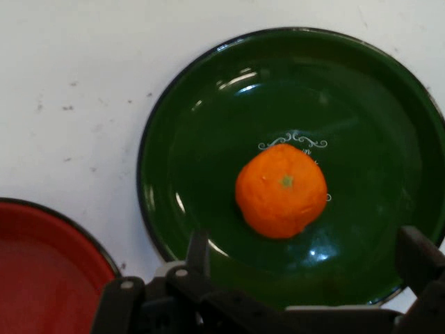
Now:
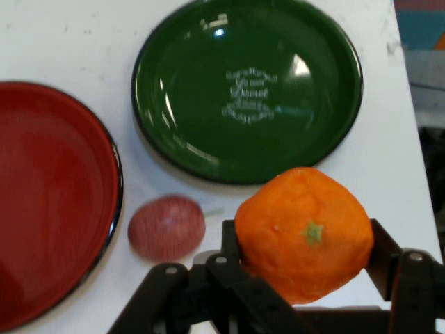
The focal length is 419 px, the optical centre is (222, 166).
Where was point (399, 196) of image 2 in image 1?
out of view
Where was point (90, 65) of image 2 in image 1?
[77, 153]
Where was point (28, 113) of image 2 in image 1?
[2, 236]
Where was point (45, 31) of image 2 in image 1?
[14, 113]
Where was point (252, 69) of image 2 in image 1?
[291, 135]
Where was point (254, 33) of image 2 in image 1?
[286, 85]
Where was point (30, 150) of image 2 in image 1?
[10, 288]
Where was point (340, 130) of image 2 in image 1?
[436, 219]
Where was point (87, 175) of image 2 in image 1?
[91, 318]
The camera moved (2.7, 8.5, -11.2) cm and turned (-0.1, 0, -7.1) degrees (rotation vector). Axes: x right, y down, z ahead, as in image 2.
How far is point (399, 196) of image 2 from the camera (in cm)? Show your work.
Match in image 1: out of view, so can't triangulate
Depth by eye: about 39.3 cm
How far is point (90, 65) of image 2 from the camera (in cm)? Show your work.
Match in image 1: (77, 153)
Lens distortion: small
Without the rotation = (77, 153) rotated by (0.1, 0, 7.1) degrees = (80, 134)
Parallax in y = 134 - 65 = 69 px
Pixels from centre = 134 - 166 = -32 px
Depth = (focal length * move down - pixels from centre * move ahead) / parallax = (419 * 8.5 - (-32) * (-11.2)) / 69 = (3561.5 - 358.4) / 69 = 3203.1 / 69 = 46.4 cm
